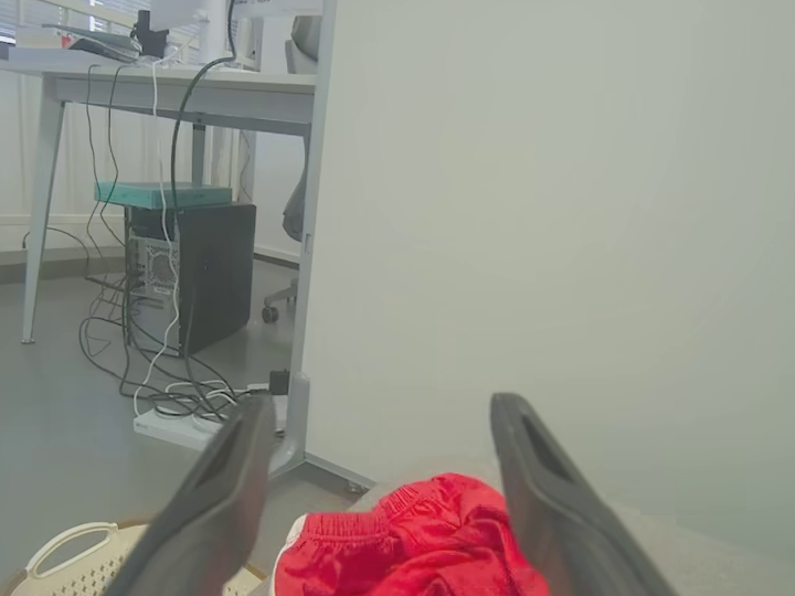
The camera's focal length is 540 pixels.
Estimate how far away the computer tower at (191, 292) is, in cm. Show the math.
Physical size ≈ 45.4 cm
Edge pixels: (190, 206), (193, 352)
Size in the image = √((193 - 190)² + (352 - 206)²) = 146 px
Depth = focal length × physical size / size in the image = 540 × 45.4 / 146 = 167.9 cm
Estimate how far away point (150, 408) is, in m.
1.335
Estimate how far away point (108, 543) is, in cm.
68.1
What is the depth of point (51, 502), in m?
0.972
